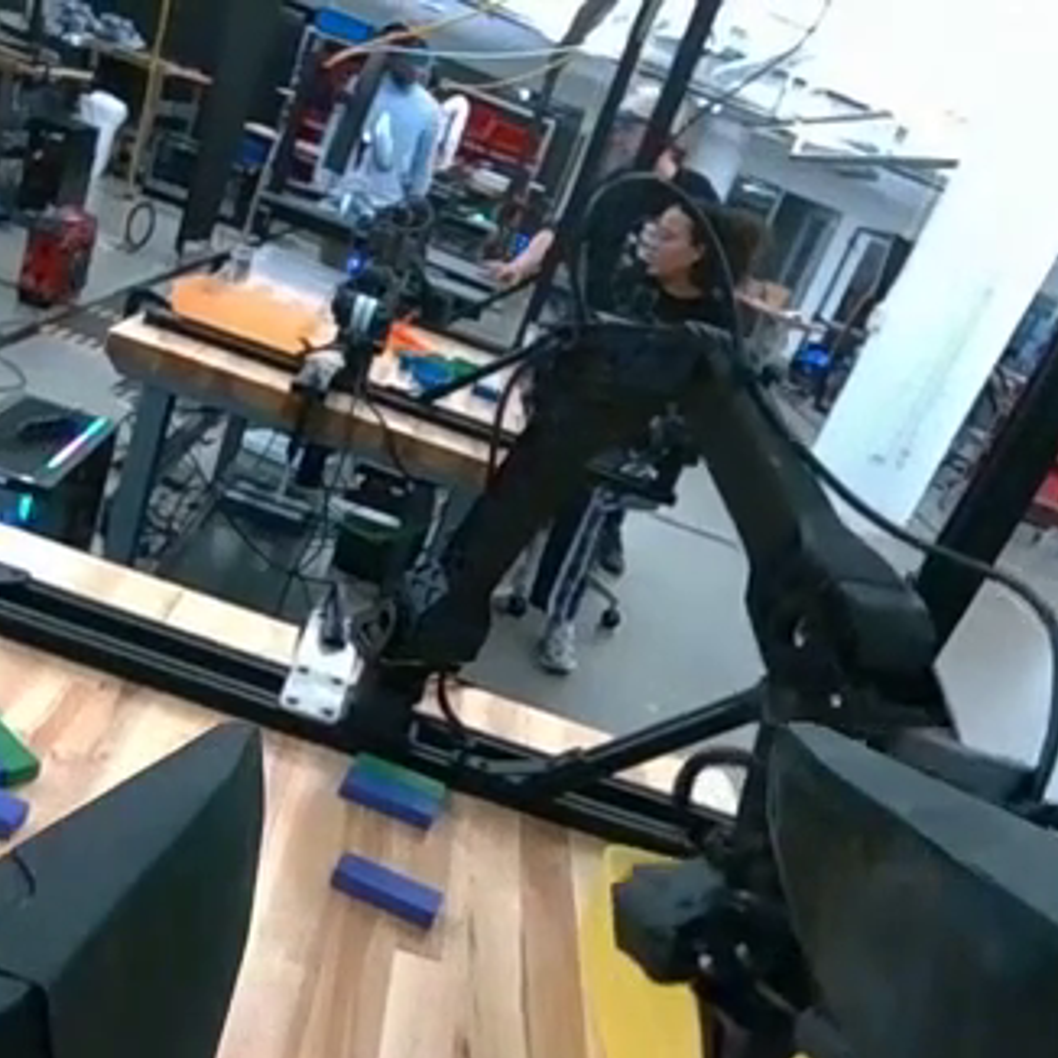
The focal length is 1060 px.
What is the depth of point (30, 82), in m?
5.21
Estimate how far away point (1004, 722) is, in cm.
379.5
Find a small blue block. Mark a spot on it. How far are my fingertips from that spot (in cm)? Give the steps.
Where the fingertips would meet: at (529, 777), depth ≈ 11.0 cm
Small blue block: at (371, 881), depth ≈ 70.8 cm
Forward = object depth - fingertip depth = 70.8 - 11.0 = 59.8 cm
Right of the fingertips ≈ -5.1 cm
Down from the fingertips ≈ 17.5 cm
Distance = sqrt(forward^2 + right^2 + down^2) = sqrt(59.8^2 + (-5.1)^2 + 17.5^2) = 62.5 cm
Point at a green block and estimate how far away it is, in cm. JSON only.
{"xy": [17, 764], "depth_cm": 69.3}
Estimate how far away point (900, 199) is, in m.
4.80
